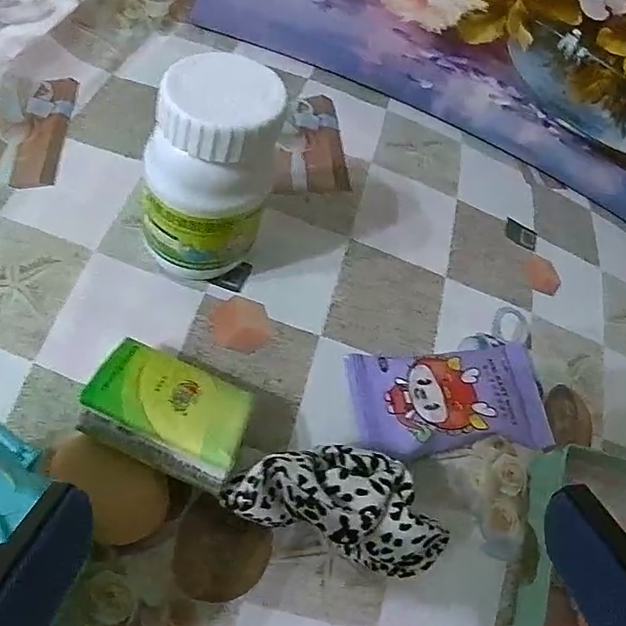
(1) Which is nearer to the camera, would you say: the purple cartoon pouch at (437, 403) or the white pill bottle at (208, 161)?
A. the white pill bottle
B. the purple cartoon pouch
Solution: A
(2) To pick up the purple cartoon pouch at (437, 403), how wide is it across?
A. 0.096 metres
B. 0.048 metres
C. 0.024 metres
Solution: B
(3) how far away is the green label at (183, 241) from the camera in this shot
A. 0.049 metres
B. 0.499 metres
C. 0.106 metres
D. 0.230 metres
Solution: D
